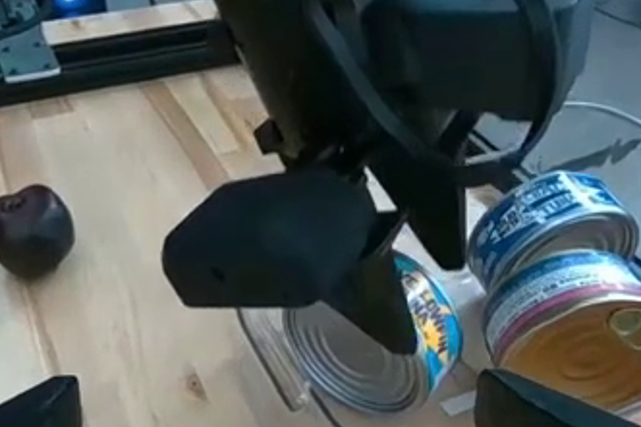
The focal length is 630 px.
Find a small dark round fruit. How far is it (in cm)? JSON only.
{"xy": [26, 219], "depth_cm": 38.2}
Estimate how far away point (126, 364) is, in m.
0.360
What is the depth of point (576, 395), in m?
0.309
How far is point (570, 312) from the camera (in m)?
0.277
